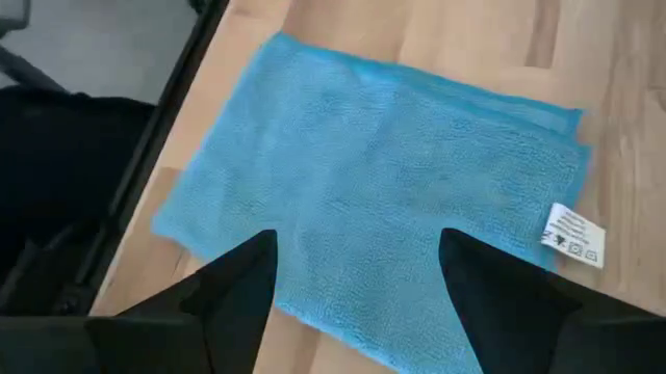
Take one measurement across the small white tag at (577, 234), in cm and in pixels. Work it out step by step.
True span ≈ 2.0 cm
Opposite edges: (567, 256), (585, 219)
Span in pixels = √((585 - 567)² + (256 - 219)²) = 41 px
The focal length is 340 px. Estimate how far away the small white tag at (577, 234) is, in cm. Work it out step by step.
Distance from the camera = focal length × true span / span in pixels = 340 × 2.0 / 41 = 16.6 cm
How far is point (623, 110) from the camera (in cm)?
16.9
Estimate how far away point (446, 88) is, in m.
0.19
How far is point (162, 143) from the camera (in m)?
0.23
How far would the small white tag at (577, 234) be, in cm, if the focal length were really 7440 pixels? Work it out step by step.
Distance from the camera = focal length × true span / span in pixels = 7440 × 2.0 / 41 = 362.9 cm
